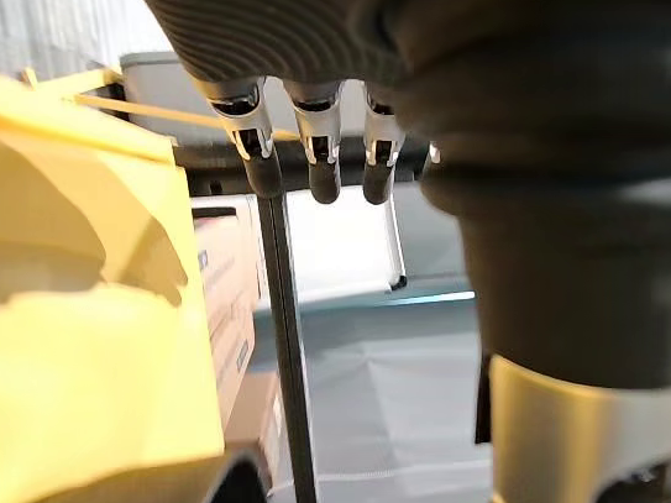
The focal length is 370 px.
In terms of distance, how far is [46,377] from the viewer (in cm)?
8.7

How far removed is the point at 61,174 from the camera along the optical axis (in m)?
0.101

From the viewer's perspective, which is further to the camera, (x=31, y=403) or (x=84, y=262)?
(x=84, y=262)

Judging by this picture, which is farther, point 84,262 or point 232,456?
point 84,262

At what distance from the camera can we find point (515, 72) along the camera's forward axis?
4.8 cm

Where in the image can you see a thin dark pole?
(288,375)

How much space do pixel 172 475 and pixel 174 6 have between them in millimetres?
94

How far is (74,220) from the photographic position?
10.3 cm

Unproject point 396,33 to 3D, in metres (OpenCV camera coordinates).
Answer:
(0.009, -0.034, 0.058)

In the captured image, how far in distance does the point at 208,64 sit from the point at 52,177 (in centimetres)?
5.2

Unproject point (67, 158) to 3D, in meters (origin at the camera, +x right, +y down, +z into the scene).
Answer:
(-0.073, -0.025, 0.103)

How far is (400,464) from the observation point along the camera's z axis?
0.965m

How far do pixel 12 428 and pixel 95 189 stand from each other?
0.221 feet

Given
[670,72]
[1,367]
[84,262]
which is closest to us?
[670,72]

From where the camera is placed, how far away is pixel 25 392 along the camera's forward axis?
80mm

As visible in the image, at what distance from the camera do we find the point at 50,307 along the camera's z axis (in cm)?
9.2

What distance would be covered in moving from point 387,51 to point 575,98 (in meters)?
0.032

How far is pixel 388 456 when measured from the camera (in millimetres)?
994
